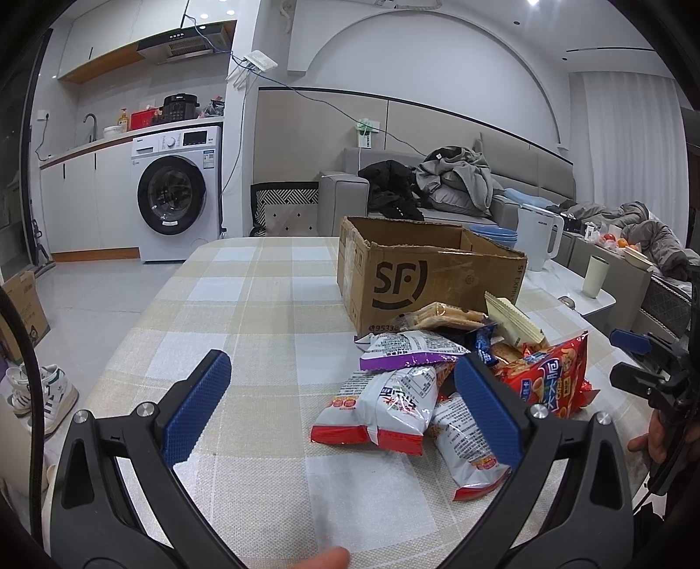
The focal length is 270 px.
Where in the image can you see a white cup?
[595,276]

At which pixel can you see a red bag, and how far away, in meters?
[547,377], 0.124 meters

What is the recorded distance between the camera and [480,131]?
2.233 meters

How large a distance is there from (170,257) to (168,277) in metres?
0.261

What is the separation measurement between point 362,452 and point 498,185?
244.4cm

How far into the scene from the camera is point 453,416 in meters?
0.162

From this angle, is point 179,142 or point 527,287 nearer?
point 527,287

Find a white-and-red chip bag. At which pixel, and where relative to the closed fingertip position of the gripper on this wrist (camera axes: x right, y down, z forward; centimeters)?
[381, 407], offset (2.5, 4.4, 2.5)

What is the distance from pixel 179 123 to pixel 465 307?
2.230 metres

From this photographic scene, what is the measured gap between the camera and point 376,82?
202.1 centimetres

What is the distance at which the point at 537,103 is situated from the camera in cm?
211.9

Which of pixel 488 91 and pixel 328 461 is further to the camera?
pixel 488 91

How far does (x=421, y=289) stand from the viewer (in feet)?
0.865

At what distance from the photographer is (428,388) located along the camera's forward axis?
0.176m

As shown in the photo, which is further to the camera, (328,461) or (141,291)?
(141,291)

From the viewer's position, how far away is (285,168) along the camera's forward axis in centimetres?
232.1

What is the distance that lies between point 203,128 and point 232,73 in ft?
1.503

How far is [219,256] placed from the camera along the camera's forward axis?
0.588m

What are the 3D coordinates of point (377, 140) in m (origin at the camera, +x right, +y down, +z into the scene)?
(0.328, -1.297, 2.270)

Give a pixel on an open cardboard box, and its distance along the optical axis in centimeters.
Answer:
(420, 272), 25.6 centimeters

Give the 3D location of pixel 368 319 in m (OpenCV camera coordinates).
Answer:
(0.026, 0.039, 0.273)

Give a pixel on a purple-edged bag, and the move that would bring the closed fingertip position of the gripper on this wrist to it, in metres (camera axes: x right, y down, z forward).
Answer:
(407,350), offset (0.050, 0.018, 0.067)
